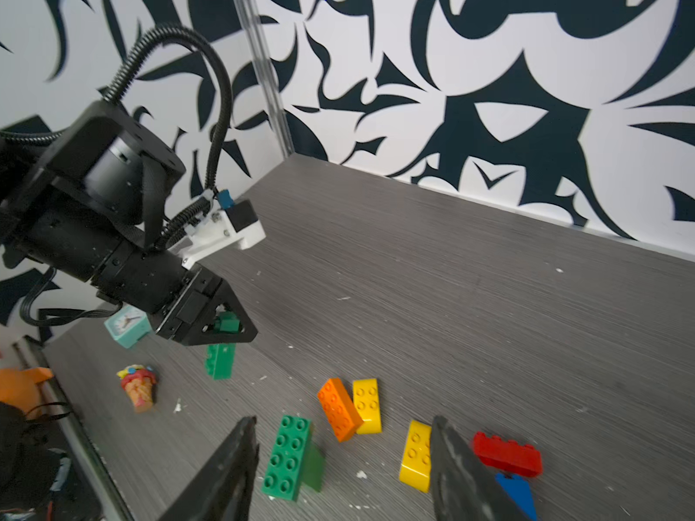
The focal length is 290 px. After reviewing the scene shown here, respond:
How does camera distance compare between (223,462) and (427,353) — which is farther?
(427,353)

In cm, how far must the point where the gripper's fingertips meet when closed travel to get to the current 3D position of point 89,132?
24.4

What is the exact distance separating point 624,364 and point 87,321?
0.89 metres

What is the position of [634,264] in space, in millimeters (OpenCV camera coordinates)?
(459, 6, 467)

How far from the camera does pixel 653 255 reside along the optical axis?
47.2cm

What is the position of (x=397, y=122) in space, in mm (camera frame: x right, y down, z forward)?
(113, -290, 662)

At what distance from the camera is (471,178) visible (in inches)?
25.01

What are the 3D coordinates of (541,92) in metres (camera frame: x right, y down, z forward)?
(0.318, -0.257, 0.481)

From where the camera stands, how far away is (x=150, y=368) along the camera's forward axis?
0.46m

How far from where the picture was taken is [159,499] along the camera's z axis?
1.176ft

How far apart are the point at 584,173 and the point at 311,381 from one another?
0.56 metres

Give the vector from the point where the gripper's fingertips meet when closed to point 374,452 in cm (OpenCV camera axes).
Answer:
(3.2, 16.7, 25.9)

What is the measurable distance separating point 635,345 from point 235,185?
88.1 centimetres

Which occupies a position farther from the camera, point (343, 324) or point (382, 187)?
point (382, 187)

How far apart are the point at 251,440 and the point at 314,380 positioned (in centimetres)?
34.7

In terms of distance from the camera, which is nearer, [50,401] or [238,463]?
[238,463]

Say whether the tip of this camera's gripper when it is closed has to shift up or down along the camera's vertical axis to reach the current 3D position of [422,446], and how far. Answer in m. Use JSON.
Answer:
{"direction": "down", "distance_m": 0.148}

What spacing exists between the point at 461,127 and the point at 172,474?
0.71m

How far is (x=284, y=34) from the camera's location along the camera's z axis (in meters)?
0.69

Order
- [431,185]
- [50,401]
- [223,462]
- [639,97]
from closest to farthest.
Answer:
[223,462] → [639,97] → [50,401] → [431,185]

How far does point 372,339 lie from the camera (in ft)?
1.48

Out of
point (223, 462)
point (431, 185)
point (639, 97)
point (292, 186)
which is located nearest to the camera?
point (223, 462)

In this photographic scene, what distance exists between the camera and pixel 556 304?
1.455ft

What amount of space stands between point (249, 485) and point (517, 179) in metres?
0.65

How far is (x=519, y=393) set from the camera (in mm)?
371

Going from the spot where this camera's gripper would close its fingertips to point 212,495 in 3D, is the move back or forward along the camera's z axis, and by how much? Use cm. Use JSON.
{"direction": "back", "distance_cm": 2.5}

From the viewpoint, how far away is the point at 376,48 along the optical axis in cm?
59.3
